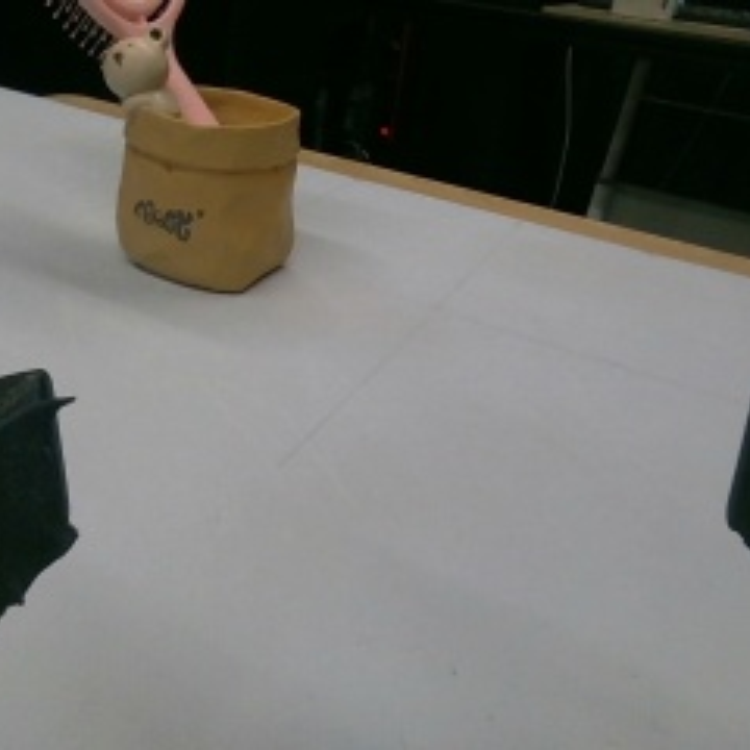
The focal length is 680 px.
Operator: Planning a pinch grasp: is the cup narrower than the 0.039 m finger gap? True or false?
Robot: False.
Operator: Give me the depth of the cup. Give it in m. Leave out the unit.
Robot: 0.289
